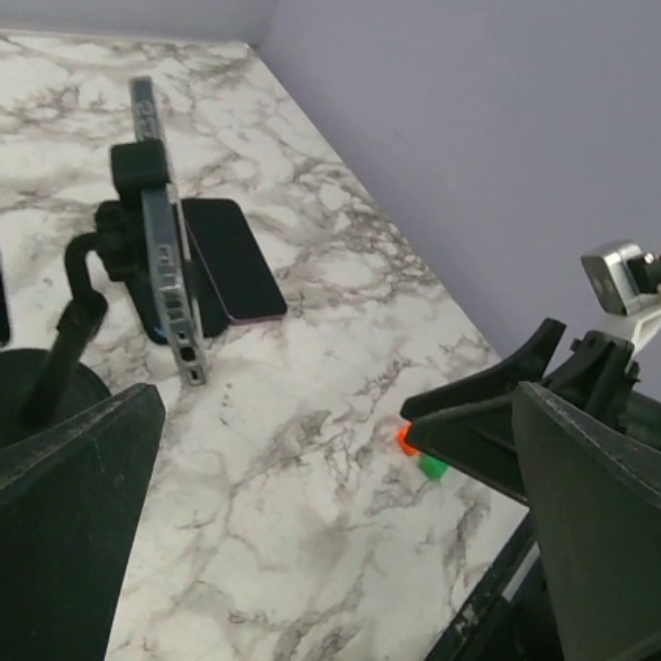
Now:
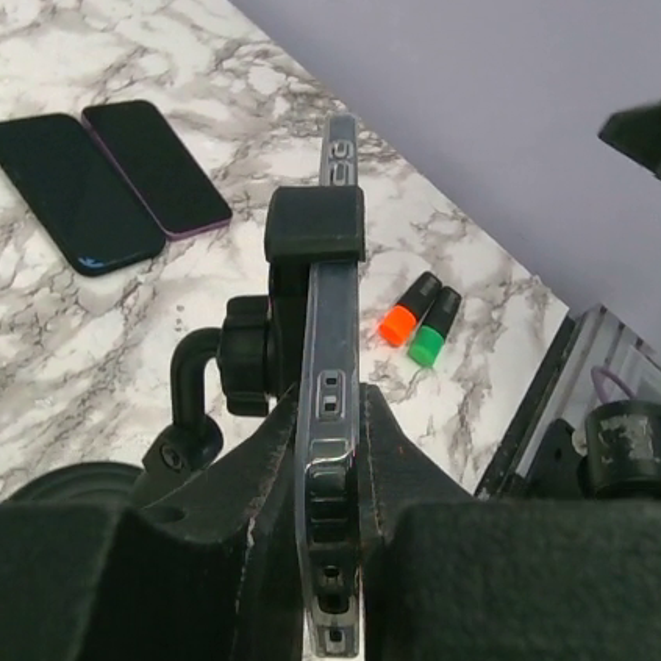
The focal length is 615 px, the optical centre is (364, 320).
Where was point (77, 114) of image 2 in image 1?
[174, 203]
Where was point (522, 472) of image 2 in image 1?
[508, 596]
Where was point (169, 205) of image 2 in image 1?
[235, 293]
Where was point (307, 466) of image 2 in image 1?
moved
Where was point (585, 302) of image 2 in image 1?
hidden
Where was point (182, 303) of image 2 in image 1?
[231, 382]
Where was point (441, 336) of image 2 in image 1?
hidden
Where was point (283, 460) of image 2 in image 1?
on the gripper
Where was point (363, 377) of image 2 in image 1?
[376, 477]
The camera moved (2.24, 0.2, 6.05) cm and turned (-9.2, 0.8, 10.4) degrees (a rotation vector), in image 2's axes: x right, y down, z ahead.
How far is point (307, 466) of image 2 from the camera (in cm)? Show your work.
Match in image 1: it moved, so can't triangulate
Depth ≈ 10.1 cm
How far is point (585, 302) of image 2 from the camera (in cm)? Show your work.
Match in image 1: hidden, so can't triangulate
Depth ≈ 75.1 cm
